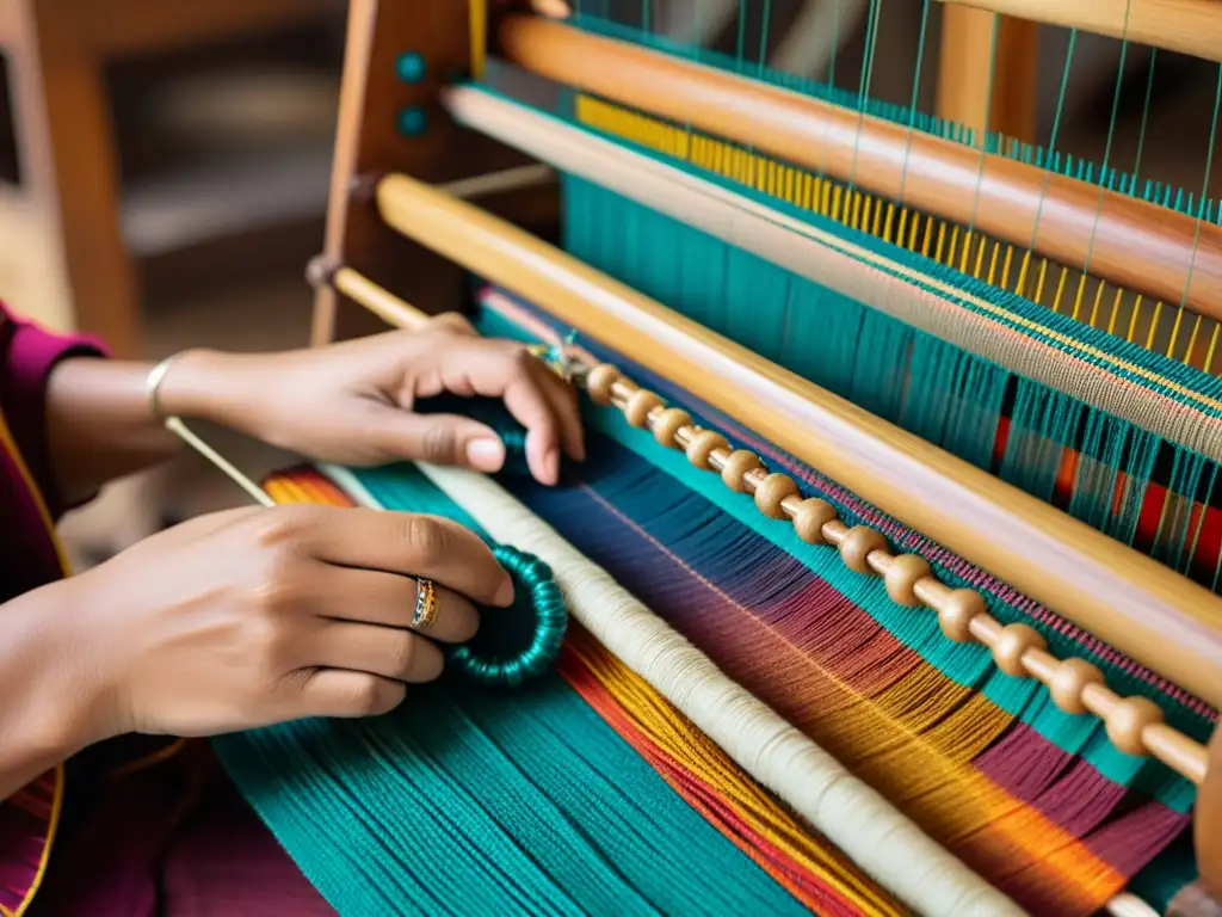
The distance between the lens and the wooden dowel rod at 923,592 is 90 centimeters.
